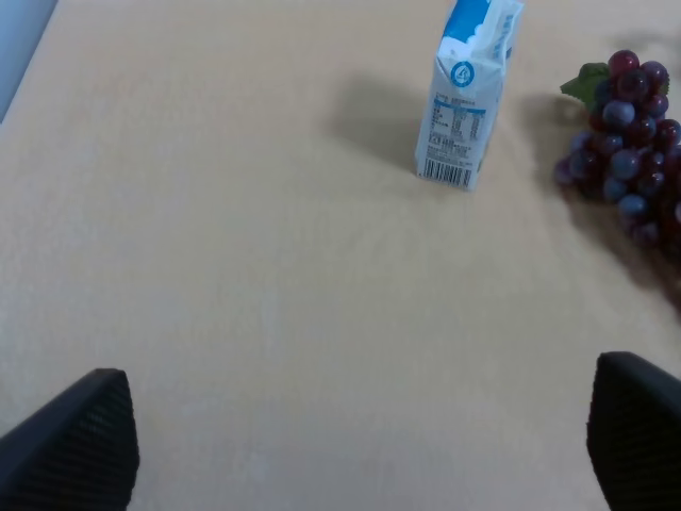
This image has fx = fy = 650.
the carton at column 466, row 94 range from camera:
38.3 cm
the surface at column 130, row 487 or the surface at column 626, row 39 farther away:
The surface at column 626, row 39
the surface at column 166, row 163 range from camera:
46.2 cm
